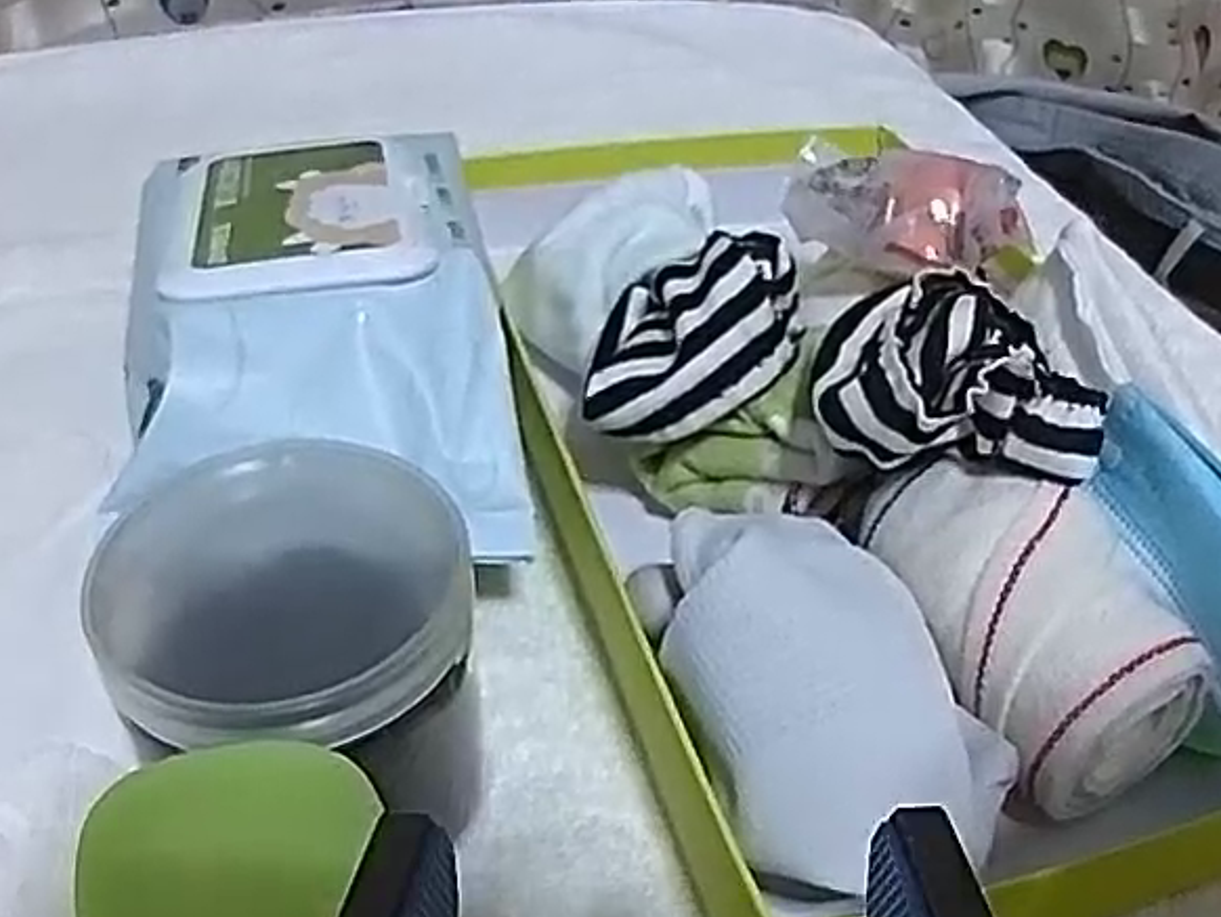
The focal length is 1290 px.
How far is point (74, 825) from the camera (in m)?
0.238
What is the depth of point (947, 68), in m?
0.937
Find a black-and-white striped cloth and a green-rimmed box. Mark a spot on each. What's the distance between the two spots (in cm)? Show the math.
Black-and-white striped cloth: at (928, 364), depth ≈ 26.0 cm
Green-rimmed box: at (1196, 827), depth ≈ 21.5 cm
Offset in the image plane ≈ 9.7 cm
Depth offset = 26.0 - 21.5 = 4.5 cm
Total distance = √(offset in the image plane² + depth offset²) = √(9.7² + 4.5²) = 10.7 cm
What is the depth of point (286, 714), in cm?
19.1
